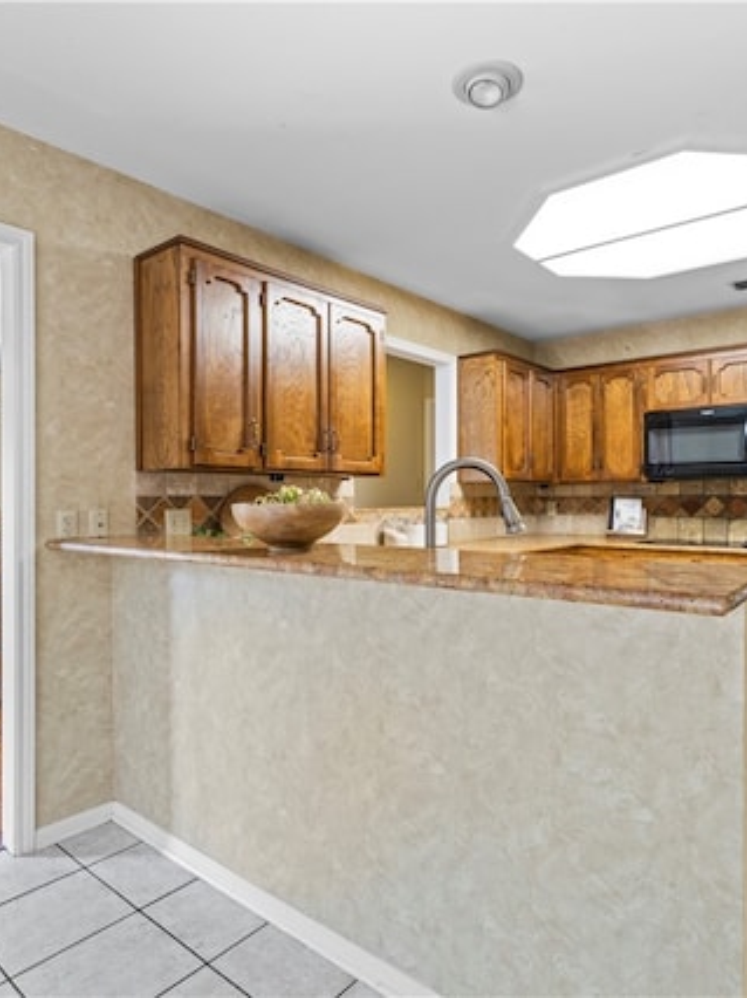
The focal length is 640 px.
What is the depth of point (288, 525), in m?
1.82
